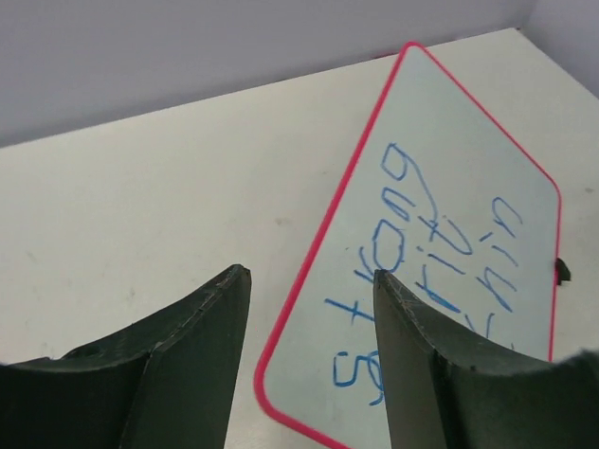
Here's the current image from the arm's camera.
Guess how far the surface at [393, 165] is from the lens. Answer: 37.7 cm
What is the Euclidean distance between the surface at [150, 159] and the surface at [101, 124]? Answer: 10.5 cm
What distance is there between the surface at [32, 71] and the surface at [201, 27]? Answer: 21.7 cm
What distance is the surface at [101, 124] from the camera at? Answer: 61.5 cm
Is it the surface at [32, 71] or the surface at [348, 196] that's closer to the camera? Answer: the surface at [348, 196]
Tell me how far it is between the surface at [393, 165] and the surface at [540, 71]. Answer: 55.4 cm
